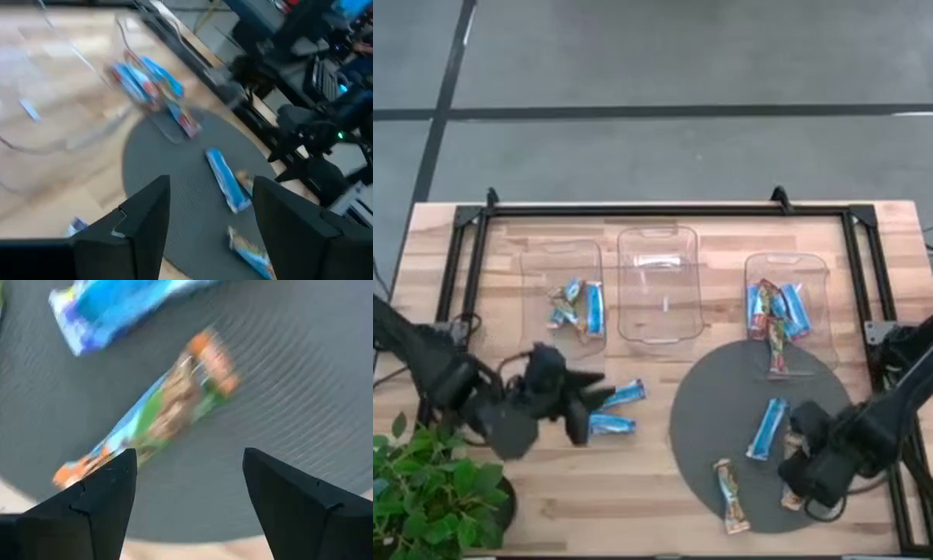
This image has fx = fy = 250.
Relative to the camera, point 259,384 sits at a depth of sixteen centimetres.
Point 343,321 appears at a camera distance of fourteen centimetres.
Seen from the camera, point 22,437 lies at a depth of eighteen centimetres.
